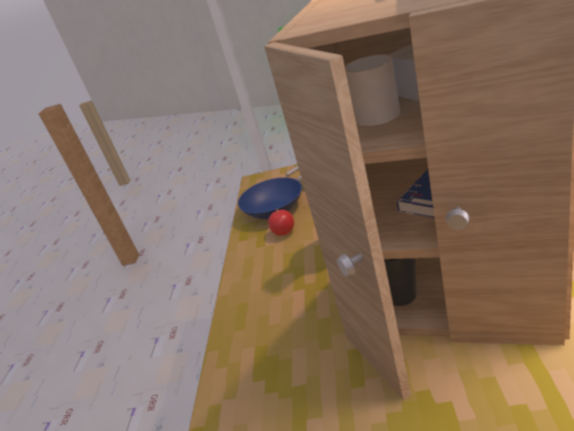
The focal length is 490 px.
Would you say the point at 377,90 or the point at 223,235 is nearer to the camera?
the point at 377,90

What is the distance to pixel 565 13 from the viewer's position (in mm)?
481

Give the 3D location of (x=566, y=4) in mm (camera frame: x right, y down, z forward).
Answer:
(271, -205, 476)

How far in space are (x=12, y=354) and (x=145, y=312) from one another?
2.282 feet

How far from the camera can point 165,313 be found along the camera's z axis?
2.383 m

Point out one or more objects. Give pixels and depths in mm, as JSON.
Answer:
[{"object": "bowl", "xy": [270, 197], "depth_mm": 1317}, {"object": "mug", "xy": [373, 90], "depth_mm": 682}]

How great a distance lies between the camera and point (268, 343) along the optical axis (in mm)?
877

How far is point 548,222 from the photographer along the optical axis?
24.03 inches

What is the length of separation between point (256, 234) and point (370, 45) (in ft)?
1.762

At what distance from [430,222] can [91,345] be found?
6.711ft

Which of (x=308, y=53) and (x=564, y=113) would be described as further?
(x=564, y=113)

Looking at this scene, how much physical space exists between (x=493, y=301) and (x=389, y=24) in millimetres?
412

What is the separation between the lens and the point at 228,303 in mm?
1001

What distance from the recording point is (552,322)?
2.284ft

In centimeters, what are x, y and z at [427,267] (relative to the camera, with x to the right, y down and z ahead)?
(26.1, 9.6, 91.3)

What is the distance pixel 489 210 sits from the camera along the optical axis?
62.3cm

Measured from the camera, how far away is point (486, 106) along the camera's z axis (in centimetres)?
55.1

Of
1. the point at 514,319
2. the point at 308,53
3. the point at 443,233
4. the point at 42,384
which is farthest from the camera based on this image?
the point at 42,384
